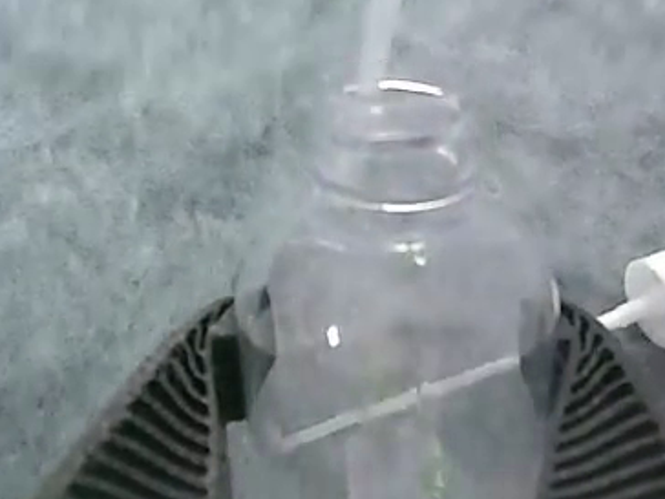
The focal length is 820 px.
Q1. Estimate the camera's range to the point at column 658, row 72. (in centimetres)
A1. 25.0 centimetres

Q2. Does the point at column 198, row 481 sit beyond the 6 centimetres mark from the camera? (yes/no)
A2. Yes

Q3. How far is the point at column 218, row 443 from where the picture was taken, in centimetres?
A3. 10.5 centimetres

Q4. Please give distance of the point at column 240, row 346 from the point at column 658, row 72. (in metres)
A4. 0.184 metres

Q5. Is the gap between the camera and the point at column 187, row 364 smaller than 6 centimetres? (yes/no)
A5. No

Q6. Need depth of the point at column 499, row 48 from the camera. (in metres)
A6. 0.252 metres

